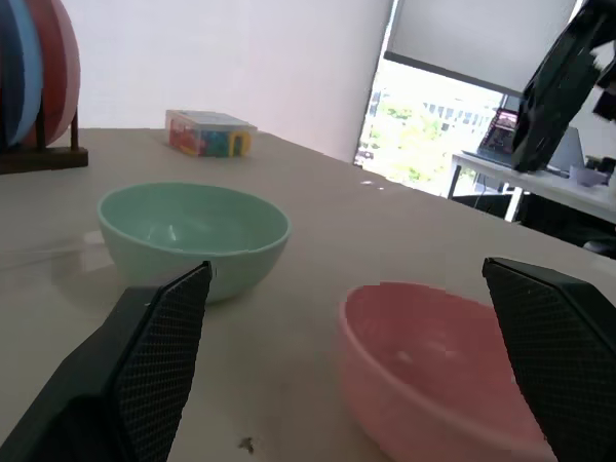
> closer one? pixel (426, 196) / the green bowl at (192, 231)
The green bowl at (192, 231).
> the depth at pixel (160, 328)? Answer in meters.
0.072 meters.
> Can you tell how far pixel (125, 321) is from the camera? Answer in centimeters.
6.9 centimeters.
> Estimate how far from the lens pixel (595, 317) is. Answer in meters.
0.067 meters.
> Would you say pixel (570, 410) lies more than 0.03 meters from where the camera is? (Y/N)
Y.
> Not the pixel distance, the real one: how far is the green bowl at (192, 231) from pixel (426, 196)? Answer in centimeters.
47.6 centimeters.
